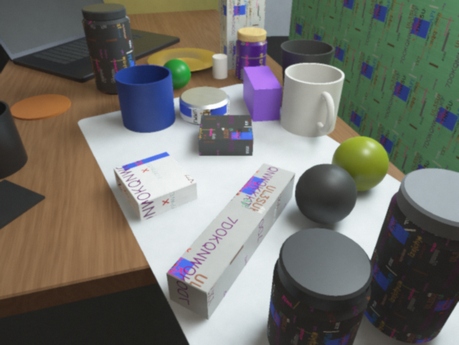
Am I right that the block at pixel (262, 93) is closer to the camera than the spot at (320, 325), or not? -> no
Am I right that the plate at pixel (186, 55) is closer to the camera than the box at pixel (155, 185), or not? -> no
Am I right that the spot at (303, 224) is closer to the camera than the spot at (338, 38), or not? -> yes
